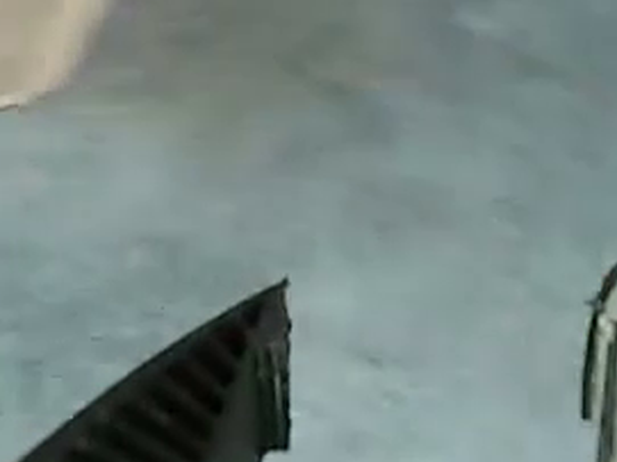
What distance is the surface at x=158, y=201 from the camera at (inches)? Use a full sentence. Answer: In camera coordinates, the surface at x=158, y=201 has a depth of 8.4 inches.
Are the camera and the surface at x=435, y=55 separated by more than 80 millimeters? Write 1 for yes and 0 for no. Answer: 1
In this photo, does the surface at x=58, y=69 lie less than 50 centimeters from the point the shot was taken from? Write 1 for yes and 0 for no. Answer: 1
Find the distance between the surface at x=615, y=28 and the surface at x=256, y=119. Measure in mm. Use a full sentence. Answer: The Euclidean distance from the surface at x=615, y=28 to the surface at x=256, y=119 measures 71 millimeters.
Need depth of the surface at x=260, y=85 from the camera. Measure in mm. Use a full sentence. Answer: The surface at x=260, y=85 is at a depth of 202 millimeters.
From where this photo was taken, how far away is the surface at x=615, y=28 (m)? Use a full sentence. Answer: Along the camera's viewing axis, the surface at x=615, y=28 is 0.187 meters out.
